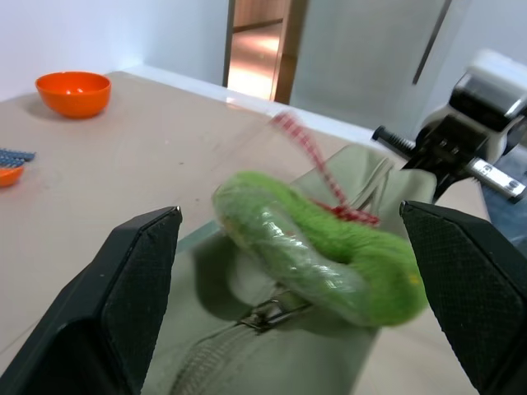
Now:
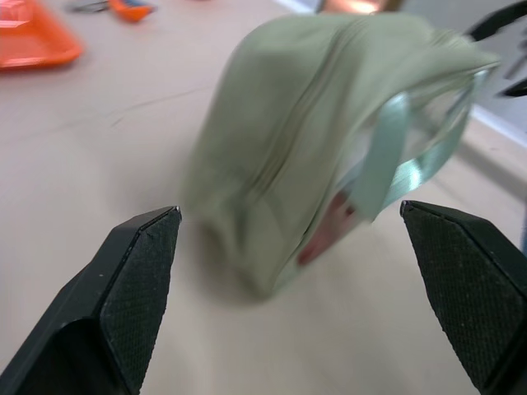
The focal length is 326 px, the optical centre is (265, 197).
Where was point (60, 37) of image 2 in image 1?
out of view
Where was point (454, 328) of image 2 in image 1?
on the gripper
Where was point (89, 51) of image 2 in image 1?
out of view
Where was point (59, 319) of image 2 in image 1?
on the gripper
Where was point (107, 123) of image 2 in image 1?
out of view
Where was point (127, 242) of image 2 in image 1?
on the gripper
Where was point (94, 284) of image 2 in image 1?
on the gripper
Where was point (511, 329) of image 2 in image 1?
on the gripper
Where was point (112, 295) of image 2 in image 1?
on the gripper
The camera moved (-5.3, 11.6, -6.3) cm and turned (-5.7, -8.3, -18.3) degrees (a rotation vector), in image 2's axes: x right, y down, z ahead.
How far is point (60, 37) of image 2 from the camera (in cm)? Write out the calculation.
Same point in image 1: out of view, so can't triangulate
Estimated depth ≈ 35.3 cm
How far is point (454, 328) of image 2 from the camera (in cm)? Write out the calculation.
Same point in image 1: it moves with the camera, so can't triangulate
Estimated depth ≈ 7.5 cm
